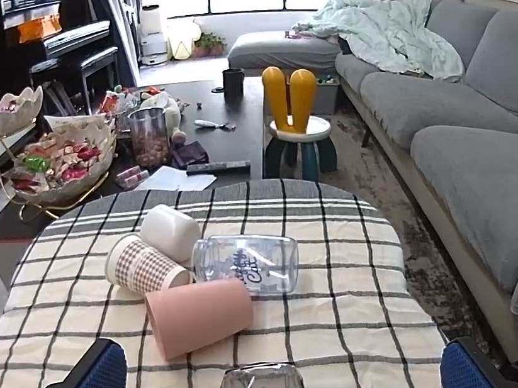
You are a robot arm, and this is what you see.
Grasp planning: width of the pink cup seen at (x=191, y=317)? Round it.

Roughly 6 cm.

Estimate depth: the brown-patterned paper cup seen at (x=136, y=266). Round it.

43 cm from the camera.

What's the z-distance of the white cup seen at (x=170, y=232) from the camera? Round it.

Estimated at 49 cm.

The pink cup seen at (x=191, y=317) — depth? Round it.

That's 37 cm.

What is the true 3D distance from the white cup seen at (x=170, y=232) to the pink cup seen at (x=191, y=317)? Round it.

Just about 16 cm.

